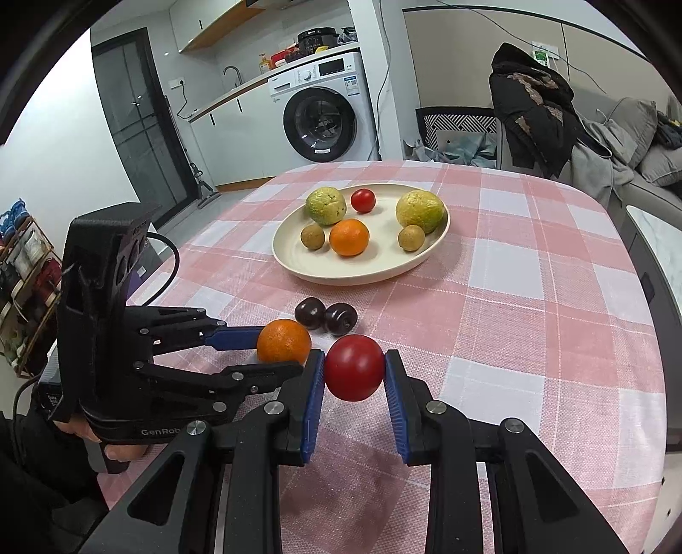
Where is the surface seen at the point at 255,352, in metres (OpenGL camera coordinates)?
(-0.087, -0.051, -0.217)

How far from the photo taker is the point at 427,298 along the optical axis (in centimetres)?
22.3

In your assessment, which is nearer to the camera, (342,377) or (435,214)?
(342,377)

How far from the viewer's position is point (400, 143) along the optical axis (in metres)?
1.350

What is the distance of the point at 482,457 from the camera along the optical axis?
0.203ft

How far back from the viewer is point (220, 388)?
11.2cm

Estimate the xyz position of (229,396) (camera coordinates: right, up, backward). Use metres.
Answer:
(-0.063, -0.052, -0.116)

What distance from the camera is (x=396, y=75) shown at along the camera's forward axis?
1.123 m

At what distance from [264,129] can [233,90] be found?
51.9 centimetres

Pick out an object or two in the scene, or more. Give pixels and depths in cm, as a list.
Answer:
- red tomato [353,367]: 11.1 cm
- washing machine [324,123]: 149.8 cm
- round table [532,298]: 19.6 cm

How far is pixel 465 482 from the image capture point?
0.046 m

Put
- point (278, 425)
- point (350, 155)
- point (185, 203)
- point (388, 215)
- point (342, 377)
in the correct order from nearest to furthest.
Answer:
1. point (278, 425)
2. point (342, 377)
3. point (388, 215)
4. point (350, 155)
5. point (185, 203)

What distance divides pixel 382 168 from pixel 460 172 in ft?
0.507

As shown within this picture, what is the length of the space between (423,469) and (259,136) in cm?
231.0

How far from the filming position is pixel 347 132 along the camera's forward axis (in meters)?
1.314

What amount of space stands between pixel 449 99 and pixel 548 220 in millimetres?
2062

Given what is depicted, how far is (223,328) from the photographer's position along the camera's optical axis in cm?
17.6

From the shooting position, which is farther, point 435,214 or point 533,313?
point 435,214
